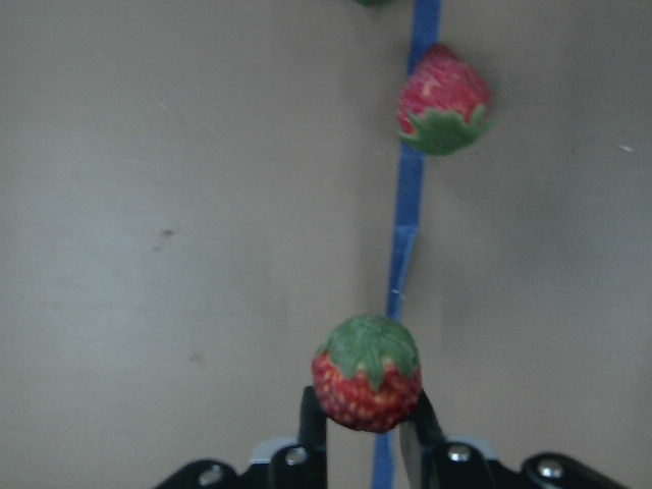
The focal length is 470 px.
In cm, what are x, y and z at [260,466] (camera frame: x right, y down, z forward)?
(-1.7, 5.5, 11.8)

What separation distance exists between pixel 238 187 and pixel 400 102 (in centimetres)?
6.7

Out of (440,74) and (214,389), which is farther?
(214,389)

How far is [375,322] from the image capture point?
0.150 meters

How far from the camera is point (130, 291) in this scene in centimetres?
18.5

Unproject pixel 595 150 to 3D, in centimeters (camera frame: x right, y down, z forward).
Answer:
(10.4, -3.7, 18.3)

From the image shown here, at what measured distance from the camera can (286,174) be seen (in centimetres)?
17.9

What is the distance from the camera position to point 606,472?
0.696ft

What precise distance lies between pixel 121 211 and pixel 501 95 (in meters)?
0.150

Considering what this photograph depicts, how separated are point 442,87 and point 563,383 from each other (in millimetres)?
137

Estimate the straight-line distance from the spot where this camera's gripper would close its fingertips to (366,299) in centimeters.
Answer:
4.7

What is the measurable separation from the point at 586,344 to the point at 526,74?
0.114 metres

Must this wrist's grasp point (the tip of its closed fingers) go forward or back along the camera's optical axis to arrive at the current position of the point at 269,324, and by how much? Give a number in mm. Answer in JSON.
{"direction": "forward", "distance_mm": 30}

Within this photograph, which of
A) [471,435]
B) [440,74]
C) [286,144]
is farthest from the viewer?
[471,435]

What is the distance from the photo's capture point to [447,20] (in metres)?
0.171

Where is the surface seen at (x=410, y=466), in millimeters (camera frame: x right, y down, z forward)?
(26, 68, 147)

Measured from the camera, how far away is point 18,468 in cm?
19.9

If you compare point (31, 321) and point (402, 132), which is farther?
point (31, 321)

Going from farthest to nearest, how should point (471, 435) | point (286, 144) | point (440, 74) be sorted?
point (471, 435) > point (286, 144) > point (440, 74)

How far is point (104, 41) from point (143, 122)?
30 millimetres

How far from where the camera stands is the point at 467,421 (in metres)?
0.203

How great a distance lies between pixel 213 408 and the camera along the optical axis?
0.197m

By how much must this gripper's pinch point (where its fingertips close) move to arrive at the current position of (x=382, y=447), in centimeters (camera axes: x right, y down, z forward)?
(1.2, 2.9, 4.4)

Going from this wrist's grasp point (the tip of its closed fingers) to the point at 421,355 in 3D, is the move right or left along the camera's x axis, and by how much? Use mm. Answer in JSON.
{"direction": "right", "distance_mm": 27}

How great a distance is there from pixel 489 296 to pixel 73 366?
17.0cm

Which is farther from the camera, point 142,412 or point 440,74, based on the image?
point 142,412

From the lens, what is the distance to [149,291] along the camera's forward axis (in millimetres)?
185
